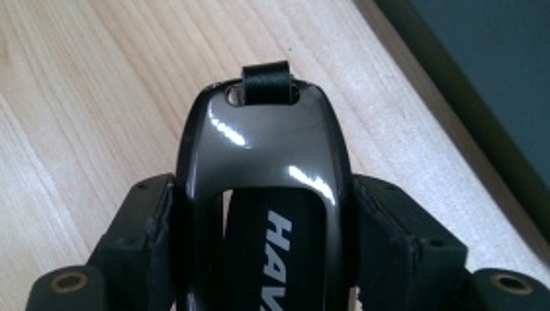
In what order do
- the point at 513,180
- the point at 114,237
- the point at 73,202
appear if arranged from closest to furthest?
the point at 114,237 < the point at 513,180 < the point at 73,202

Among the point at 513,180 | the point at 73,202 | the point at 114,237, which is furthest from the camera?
the point at 73,202

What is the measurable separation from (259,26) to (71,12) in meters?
0.10

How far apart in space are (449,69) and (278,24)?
7.6 cm

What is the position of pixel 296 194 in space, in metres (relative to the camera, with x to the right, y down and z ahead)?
(0.004, 0.008, 0.082)

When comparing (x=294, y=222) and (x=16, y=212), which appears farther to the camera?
(x=16, y=212)

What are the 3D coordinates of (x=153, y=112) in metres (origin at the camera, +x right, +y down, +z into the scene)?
(-0.059, -0.021, 0.203)

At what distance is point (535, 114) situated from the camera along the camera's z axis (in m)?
0.19

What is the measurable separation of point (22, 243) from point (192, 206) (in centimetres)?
17.0

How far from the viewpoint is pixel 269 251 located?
8.2cm

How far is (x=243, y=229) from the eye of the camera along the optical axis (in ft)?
0.27

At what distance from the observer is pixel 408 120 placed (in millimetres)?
194

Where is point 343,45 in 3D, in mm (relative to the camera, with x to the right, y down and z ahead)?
(30, -49, 199)

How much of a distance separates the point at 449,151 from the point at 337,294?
0.421 feet

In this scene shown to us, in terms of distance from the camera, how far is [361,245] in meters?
0.09

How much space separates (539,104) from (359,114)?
0.235ft

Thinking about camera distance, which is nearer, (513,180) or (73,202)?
(513,180)

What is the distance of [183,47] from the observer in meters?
0.20

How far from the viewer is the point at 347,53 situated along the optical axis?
0.652 feet

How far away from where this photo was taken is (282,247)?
0.08m

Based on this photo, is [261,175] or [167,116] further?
[167,116]

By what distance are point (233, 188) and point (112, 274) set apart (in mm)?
28

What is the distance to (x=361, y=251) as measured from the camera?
85 millimetres
